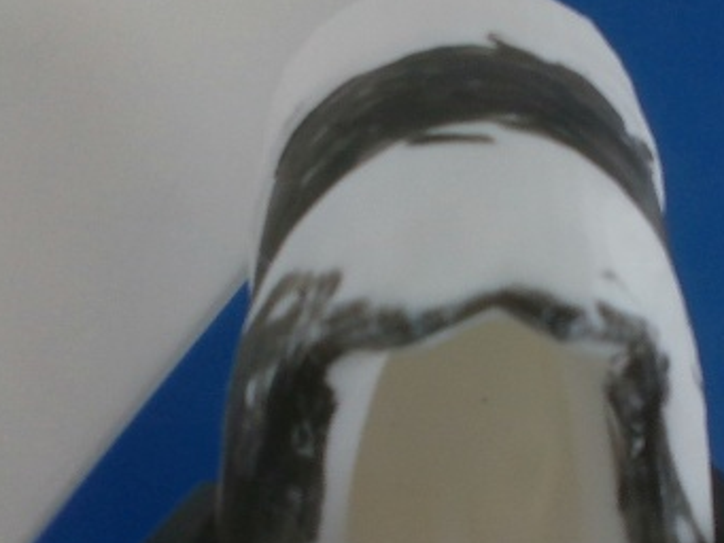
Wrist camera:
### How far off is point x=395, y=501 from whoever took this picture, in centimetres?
9.6cm

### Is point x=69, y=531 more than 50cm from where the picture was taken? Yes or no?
No

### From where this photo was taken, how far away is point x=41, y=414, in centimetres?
19.9cm

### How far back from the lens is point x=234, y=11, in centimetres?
18.9cm

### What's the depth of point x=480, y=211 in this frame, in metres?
0.092m

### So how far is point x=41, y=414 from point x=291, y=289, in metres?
0.123m

